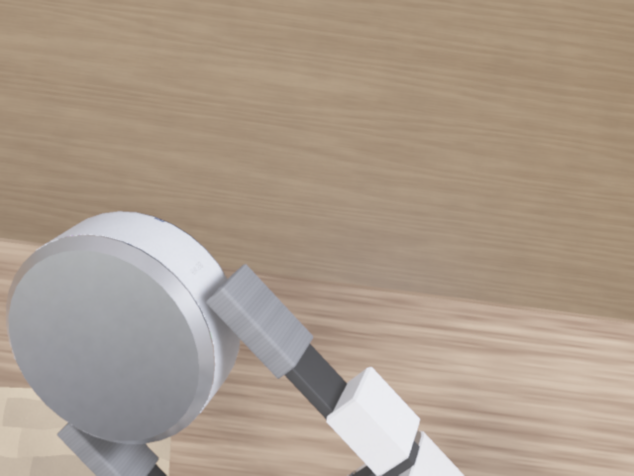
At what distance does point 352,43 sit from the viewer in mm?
1426

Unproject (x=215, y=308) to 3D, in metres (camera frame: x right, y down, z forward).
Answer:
(-0.035, 0.025, 0.300)

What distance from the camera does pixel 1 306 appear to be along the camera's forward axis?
429mm

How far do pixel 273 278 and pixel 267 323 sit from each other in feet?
0.443

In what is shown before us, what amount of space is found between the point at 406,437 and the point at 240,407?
14.1cm

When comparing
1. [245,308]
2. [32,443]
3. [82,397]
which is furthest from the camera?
[32,443]

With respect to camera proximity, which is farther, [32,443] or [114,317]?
[32,443]

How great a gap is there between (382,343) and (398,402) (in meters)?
0.119

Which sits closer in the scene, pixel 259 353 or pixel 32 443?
pixel 259 353

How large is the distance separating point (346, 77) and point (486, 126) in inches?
9.63

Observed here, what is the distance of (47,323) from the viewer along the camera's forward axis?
316 millimetres

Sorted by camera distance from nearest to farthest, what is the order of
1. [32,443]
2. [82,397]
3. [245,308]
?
[245,308], [82,397], [32,443]

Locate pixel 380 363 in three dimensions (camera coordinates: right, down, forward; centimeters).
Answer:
(3.2, 6.3, 43.3)

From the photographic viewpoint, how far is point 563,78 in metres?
1.434

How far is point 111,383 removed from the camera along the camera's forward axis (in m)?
0.317

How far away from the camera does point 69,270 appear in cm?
30.5

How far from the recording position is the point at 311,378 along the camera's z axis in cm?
30.6

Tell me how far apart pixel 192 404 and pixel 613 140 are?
1254mm

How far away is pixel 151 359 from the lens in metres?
0.308

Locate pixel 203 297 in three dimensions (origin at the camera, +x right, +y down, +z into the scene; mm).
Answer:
(-40, 21, 305)

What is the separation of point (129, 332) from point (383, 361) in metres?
0.164

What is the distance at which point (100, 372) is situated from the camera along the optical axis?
31.7cm

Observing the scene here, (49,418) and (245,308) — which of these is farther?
(49,418)
